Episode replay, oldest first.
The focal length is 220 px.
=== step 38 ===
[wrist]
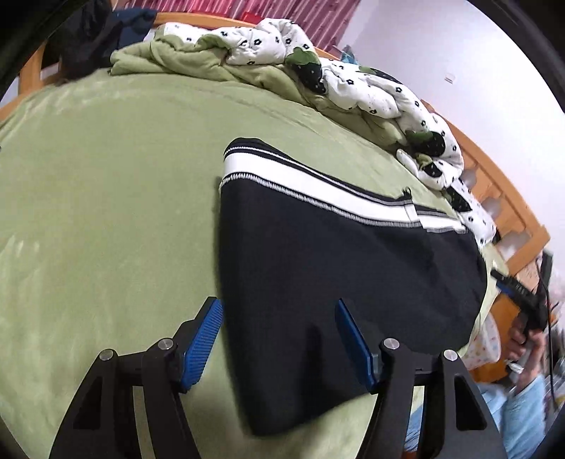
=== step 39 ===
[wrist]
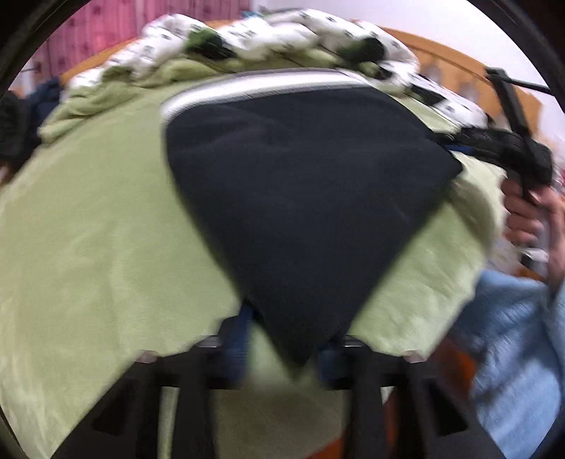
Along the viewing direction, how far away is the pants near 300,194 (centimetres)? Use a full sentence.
The camera's distance to the pants near 300,194 comes out to 13.4 centimetres.
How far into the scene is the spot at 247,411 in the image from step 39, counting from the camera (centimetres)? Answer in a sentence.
Judging by eye, the spot at 247,411 in the image from step 39 is 8.9 centimetres from the camera.
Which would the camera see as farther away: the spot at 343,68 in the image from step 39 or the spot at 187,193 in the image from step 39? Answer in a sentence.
Between the spot at 343,68 in the image from step 39 and the spot at 187,193 in the image from step 39, the greater distance from the camera belongs to the spot at 343,68 in the image from step 39.
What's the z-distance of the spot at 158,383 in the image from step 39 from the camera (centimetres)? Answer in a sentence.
The photo places the spot at 158,383 in the image from step 39 at a depth of 5.6 centimetres.
